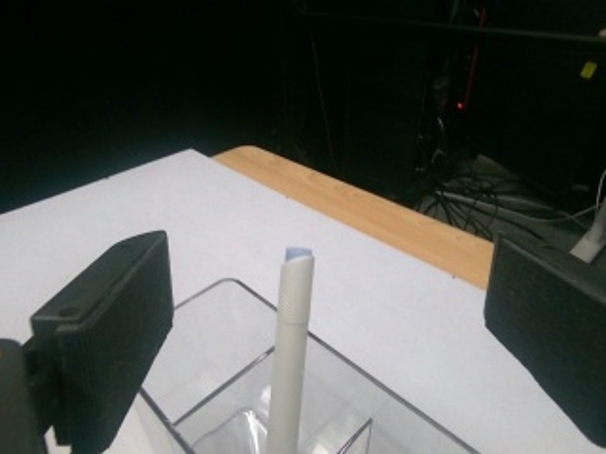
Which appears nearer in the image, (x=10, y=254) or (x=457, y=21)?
(x=10, y=254)

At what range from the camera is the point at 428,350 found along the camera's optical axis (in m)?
0.286

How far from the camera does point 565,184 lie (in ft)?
5.038

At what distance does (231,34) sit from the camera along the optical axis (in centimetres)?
123.0

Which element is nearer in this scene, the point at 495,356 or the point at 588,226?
the point at 495,356

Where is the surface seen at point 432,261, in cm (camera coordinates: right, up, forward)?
(12.1, -3.3, 39.0)

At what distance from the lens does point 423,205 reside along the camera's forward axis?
1.821 m

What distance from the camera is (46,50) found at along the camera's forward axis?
2.912 feet

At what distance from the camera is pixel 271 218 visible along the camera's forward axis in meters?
0.431

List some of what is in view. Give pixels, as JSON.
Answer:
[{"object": "pen", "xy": [290, 349]}]

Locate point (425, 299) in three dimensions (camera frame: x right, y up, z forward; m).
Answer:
(0.095, -0.057, 0.328)

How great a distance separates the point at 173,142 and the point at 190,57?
0.247 metres

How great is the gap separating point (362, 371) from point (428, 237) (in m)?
0.300

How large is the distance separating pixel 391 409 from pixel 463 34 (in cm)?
101.3

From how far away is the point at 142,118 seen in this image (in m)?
1.109

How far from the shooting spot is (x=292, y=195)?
506 mm

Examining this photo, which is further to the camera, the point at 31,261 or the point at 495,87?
the point at 495,87

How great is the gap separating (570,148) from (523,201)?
1.276 feet
